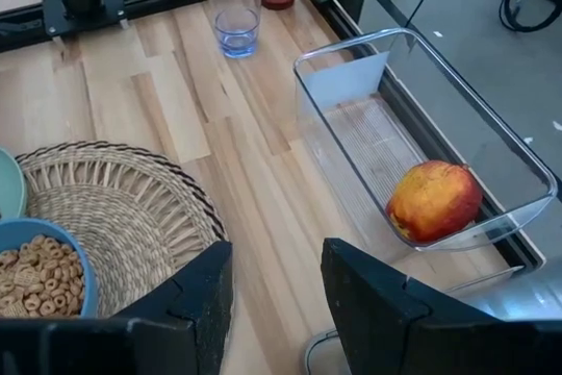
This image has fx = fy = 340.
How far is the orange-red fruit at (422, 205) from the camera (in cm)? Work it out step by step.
Real size ≈ 8.6 cm
Edges: (393, 222), (474, 178)
Size in the image = √((474 − 393)² + (222 − 178)²) = 92 px
Depth = focal length × real size ÷ size in the image = 340 × 8.6 ÷ 92 = 31.8 cm
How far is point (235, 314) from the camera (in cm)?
33.8
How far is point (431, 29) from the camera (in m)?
1.794
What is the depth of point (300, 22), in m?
0.546
